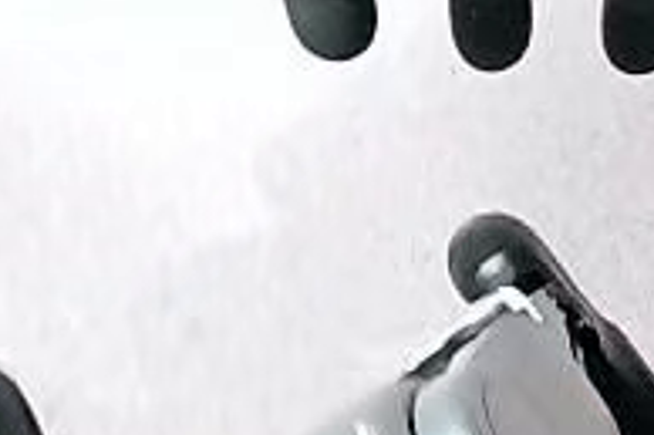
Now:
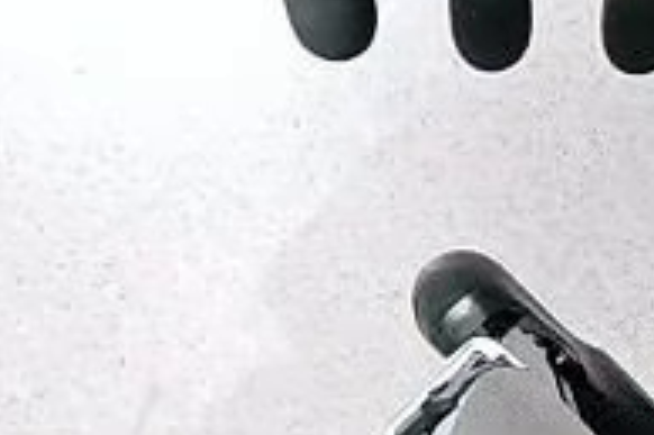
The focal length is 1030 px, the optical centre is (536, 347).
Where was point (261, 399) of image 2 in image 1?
[294, 344]
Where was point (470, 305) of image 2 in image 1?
[501, 262]
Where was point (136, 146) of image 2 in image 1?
[197, 99]
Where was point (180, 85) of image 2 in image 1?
[242, 45]
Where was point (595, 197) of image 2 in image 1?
[621, 178]
